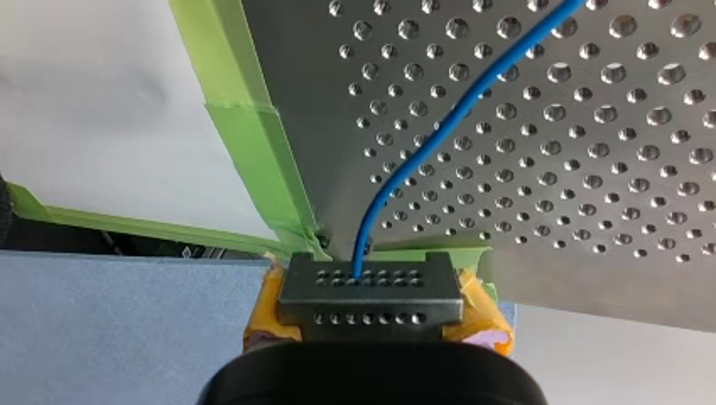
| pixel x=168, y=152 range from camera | 33.7cm. |
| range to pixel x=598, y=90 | 21.1cm. |
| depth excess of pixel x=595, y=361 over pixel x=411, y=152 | 14.4cm. |
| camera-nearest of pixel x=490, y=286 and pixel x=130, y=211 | Pixel x=490, y=286. |
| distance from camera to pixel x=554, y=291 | 32.6cm. |
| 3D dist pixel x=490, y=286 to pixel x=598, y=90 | 16.2cm. |
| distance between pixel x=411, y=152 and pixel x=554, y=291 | 13.8cm. |
